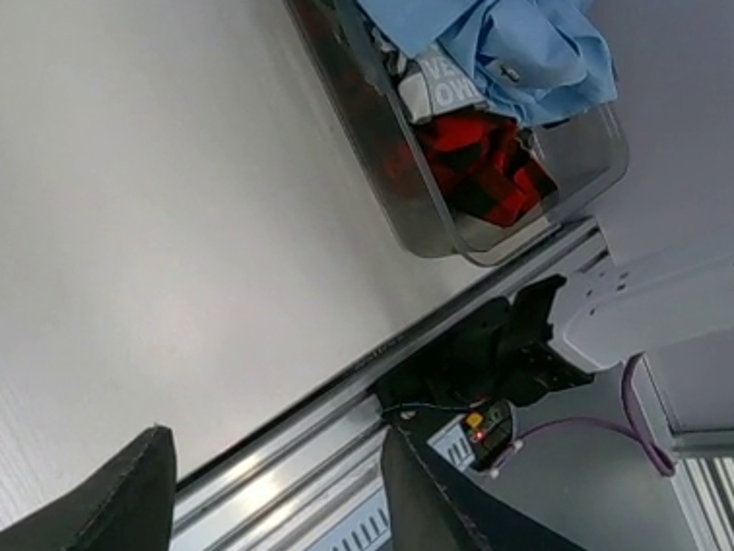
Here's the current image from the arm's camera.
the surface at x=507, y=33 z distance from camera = 23.9 in.
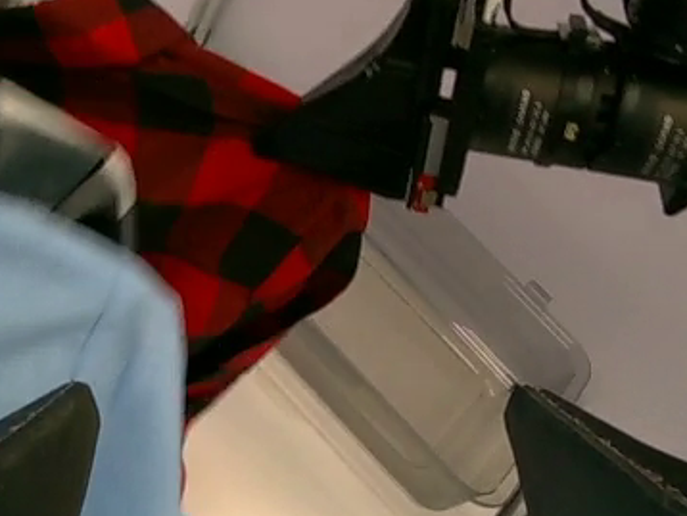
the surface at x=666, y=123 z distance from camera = 12.2 in.
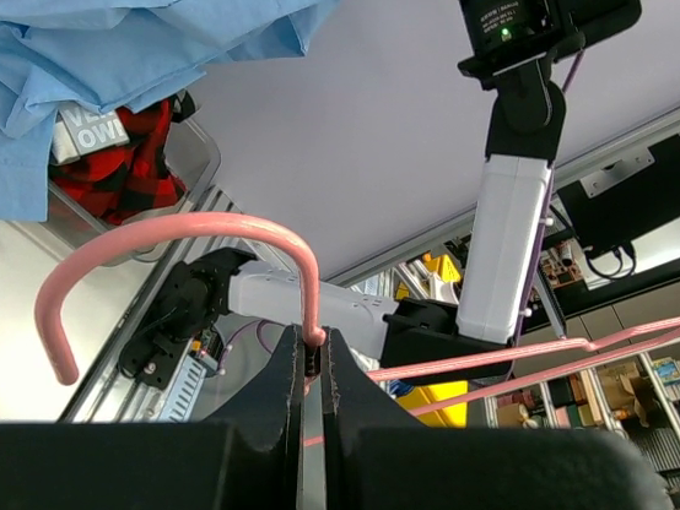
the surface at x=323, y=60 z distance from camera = 28.0 in.
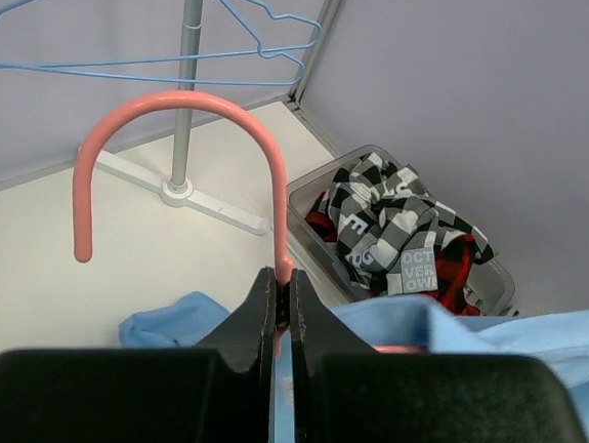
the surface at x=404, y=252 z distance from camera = 23.8 in.
